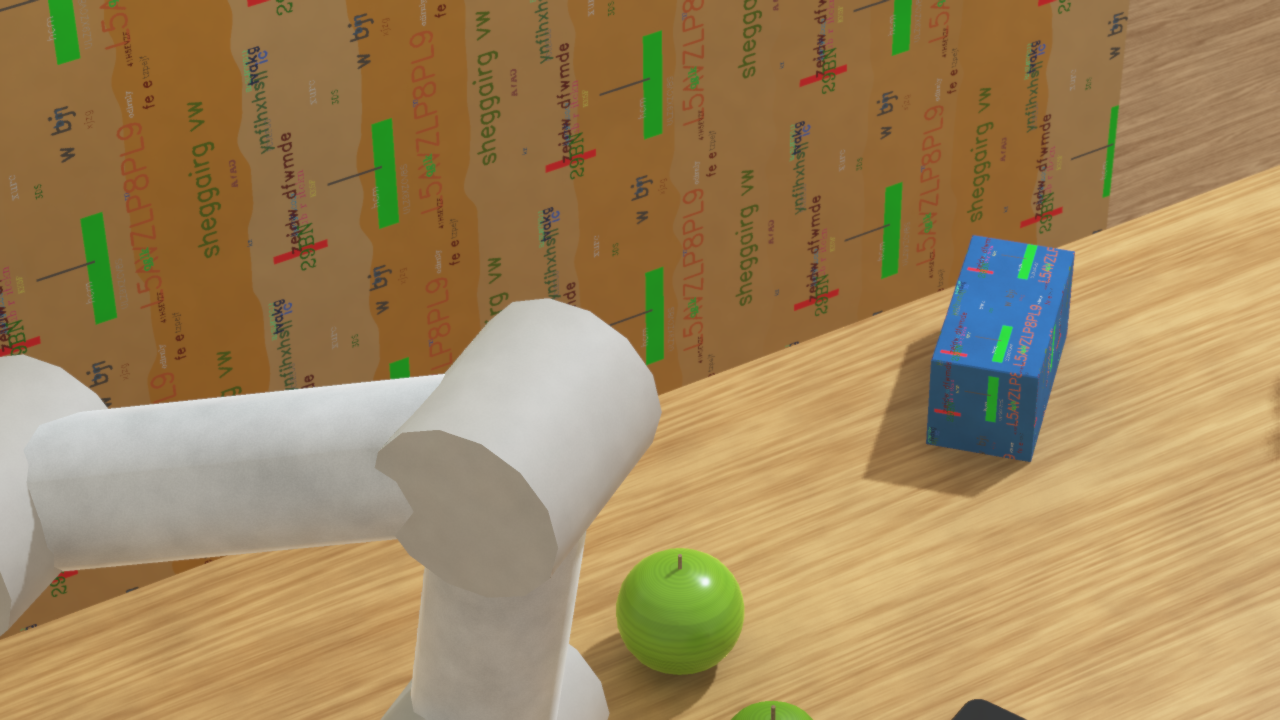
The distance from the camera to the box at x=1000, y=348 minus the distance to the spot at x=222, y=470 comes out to 49 centimeters.
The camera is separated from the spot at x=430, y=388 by 160 centimeters.
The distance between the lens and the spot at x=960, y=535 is 206 centimeters.
